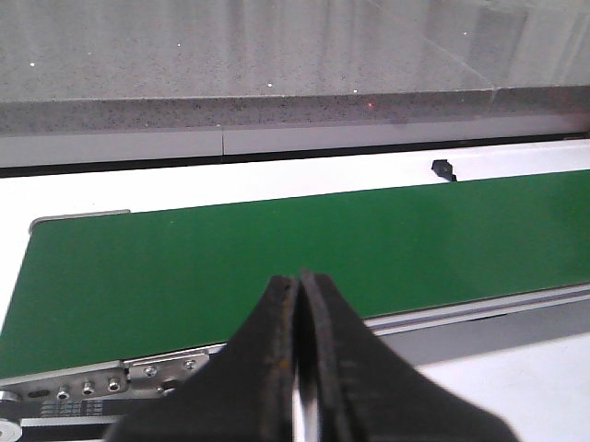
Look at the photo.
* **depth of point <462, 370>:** 14.8 in
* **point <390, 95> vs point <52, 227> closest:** Point <52, 227>
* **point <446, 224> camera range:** 16.9 in
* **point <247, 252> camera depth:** 14.9 in
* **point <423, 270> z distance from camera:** 14.8 in
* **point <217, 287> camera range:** 13.6 in
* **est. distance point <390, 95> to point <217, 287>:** 15.1 in
